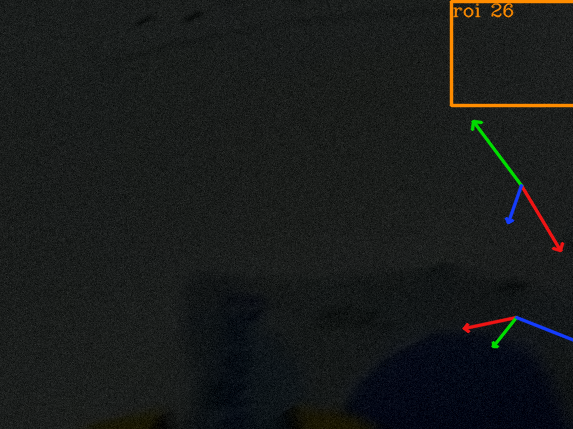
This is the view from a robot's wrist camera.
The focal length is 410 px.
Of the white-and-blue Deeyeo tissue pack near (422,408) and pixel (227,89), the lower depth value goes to the white-and-blue Deeyeo tissue pack near (422,408).
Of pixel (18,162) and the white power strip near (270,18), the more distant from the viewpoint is the white power strip near (270,18).
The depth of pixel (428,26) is 278 mm.
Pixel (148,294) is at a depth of 148 mm.
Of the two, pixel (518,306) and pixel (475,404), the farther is pixel (518,306).
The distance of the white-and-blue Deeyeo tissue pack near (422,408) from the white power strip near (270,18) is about 247 mm.
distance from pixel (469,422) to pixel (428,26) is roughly 273 mm
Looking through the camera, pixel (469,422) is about 124 mm away.
